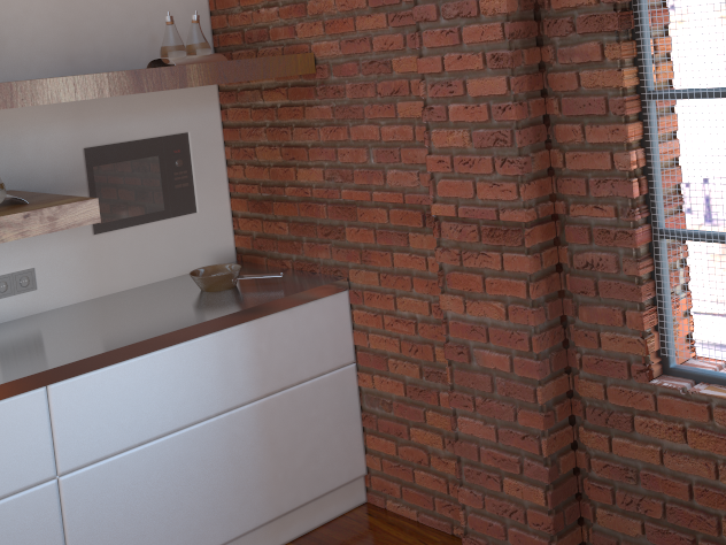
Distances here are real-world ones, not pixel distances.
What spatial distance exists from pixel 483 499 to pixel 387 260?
2.81ft

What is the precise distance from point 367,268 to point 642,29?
1.43 meters

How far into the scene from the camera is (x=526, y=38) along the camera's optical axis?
113 inches

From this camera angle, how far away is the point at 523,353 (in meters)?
3.08

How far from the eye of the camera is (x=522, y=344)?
3.06m

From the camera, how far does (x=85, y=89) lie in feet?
10.2

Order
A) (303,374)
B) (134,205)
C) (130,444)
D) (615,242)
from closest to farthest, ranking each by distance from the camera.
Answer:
1. (615,242)
2. (130,444)
3. (303,374)
4. (134,205)

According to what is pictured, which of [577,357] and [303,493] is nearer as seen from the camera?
[577,357]

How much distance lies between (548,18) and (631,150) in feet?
1.51

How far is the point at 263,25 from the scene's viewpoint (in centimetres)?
389

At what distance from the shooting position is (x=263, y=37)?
3891 mm

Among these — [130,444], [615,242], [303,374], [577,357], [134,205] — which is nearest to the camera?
[615,242]

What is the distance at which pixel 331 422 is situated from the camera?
384 centimetres

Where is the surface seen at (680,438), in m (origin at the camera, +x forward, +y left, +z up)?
(2.88, -0.88, -0.46)

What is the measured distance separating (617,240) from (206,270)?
1.70 metres

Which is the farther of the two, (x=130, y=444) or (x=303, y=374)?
(x=303, y=374)

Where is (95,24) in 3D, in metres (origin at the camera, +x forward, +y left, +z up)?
(3.80, 1.02, 0.94)

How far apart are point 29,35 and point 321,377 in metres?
1.63

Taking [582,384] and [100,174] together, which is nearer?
[582,384]

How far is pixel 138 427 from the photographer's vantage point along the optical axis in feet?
10.9

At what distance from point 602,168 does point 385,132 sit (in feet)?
2.97

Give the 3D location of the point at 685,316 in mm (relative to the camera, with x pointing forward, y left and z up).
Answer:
(3043, -963, -131)

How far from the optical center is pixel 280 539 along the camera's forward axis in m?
3.76
